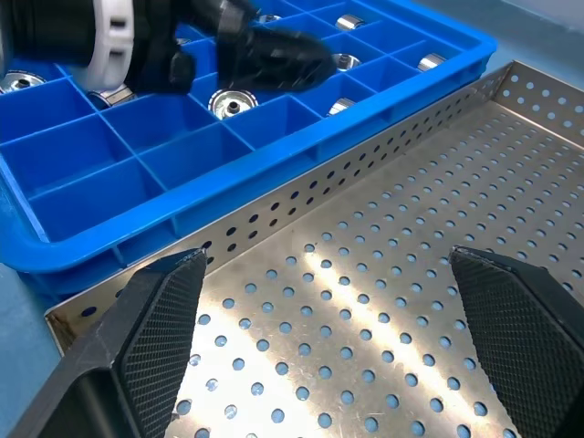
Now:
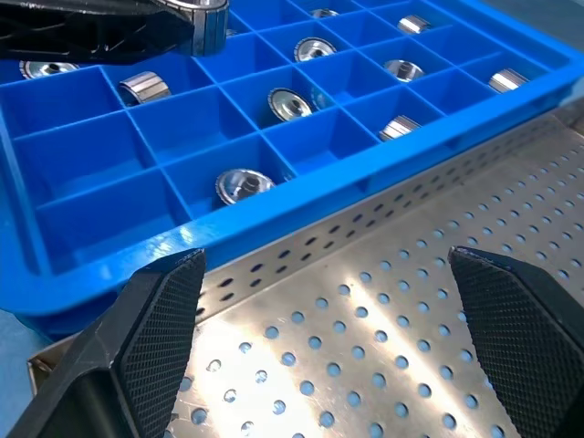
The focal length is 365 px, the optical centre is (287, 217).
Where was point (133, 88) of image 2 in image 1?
[102, 95]
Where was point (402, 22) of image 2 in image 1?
[339, 21]
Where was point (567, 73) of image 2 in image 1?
[478, 52]
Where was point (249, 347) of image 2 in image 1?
[231, 301]
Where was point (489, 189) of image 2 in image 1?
[426, 155]
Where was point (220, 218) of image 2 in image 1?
[191, 187]
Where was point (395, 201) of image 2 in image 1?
[345, 168]
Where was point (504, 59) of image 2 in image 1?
[427, 45]
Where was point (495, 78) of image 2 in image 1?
[422, 61]
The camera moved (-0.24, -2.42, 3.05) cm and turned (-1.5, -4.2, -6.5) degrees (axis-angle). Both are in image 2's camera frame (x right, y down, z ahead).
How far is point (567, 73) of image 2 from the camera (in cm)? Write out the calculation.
Match in image 1: (478, 52)
Lens distortion: small
With the camera's turn undone = (478, 52) rotated by (1.5, 4.2, 6.5) degrees = (535, 58)
Shift in x = 535 - 567 = -32 px
Pixels from centre = 535 - 287 = 248 px
Depth = (focal length * move right - pixels from centre * move ahead) / shift = (365 * (-0.24) - 248 * 3.05) / (-32) = (-87.6 - 756.4) / (-32) = -844 / (-32) = 26.4 cm
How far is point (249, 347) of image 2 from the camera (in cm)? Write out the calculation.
Match in image 1: (231, 301)
Lens distortion: small
With the camera's turn undone = (231, 301) rotated by (1.5, 4.2, 6.5) degrees = (250, 285)
Shift in y = 285 - 347 = -62 px
Pixels from centre = 285 - 217 = 68 px
Depth = (focal length * move down - pixels from centre * move ahead) / shift = (365 * (-2.42) - 68 * 3.05) / (-62) = (-883.3 - 207.4) / (-62) = -1090.7 / (-62) = 17.6 cm
